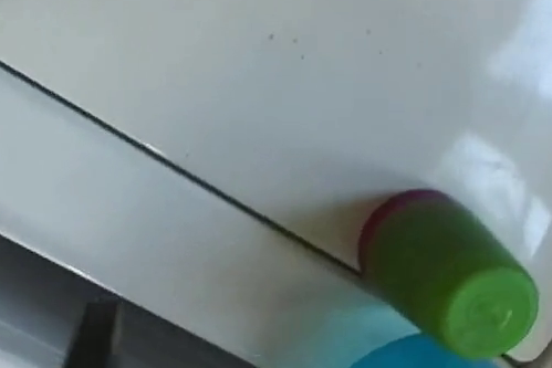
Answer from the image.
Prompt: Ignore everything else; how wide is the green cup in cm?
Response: 6.5 cm

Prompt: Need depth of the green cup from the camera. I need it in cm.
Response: 41.6 cm

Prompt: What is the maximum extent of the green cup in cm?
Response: 11.4 cm

